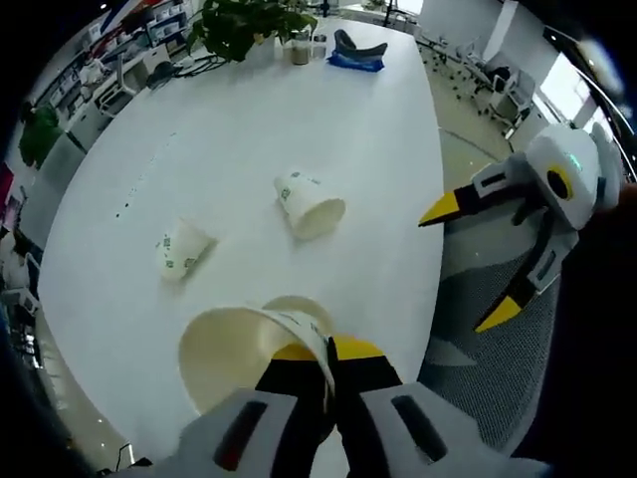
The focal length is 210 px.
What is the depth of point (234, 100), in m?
0.404
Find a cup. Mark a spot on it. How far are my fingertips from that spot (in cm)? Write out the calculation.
Where the fingertips would meet: at (320, 321), depth: about 12.4 cm
Cup: at (315, 211), depth: about 23.6 cm
Forward = object depth - fingertip depth = 23.6 - 12.4 = 11.2 cm
Right of the fingertips: about -0.8 cm
Down from the fingertips: about -8.2 cm
Straight-line distance = sqrt(forward^2 + right^2 + down^2) = sqrt(11.2^2 + (-0.8)^2 + (-8.2)^2) = 13.9 cm
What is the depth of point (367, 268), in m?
0.278
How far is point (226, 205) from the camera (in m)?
0.297
